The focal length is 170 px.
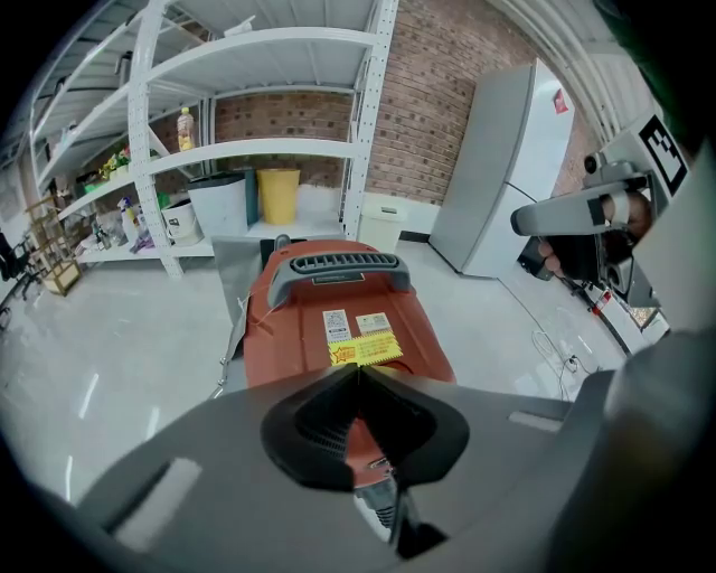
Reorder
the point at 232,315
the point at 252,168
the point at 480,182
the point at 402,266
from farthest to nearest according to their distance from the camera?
1. the point at 252,168
2. the point at 480,182
3. the point at 232,315
4. the point at 402,266

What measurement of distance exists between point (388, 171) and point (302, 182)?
62.5cm

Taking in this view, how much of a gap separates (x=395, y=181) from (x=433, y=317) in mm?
1007

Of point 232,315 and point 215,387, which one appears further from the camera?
point 215,387

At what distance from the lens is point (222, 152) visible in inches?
15.98

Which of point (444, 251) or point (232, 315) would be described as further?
point (444, 251)

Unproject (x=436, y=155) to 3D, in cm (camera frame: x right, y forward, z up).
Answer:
(61.2, 101.3, 97.9)

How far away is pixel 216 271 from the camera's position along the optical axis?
2.548 ft

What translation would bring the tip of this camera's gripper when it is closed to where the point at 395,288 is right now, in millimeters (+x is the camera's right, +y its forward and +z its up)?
(34, 65, 50)

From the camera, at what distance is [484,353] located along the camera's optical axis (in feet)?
2.044

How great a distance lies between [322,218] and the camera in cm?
102.8

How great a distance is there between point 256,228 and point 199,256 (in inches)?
19.19

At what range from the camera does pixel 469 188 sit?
0.919 metres

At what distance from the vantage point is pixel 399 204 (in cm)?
124.8

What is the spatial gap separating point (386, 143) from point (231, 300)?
1288 mm

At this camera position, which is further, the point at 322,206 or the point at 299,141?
the point at 322,206

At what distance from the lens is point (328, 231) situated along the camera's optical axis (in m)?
0.892

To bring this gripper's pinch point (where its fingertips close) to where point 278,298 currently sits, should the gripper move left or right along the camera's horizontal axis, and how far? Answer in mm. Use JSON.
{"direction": "left", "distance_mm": 74}

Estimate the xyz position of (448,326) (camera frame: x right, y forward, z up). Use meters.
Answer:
(0.436, 0.725, -0.196)

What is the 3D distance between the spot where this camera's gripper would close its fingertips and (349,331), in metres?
0.034

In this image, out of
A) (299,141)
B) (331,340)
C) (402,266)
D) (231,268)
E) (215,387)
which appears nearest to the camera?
(331,340)

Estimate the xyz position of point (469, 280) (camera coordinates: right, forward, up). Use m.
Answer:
(0.809, 1.068, 0.031)

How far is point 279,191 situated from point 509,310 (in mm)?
1534

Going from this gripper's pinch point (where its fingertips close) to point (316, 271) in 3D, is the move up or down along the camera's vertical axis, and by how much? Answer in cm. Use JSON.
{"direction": "up", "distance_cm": 6.4}

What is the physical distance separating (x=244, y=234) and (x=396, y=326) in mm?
854

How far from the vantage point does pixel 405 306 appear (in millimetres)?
165

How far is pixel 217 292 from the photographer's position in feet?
2.206
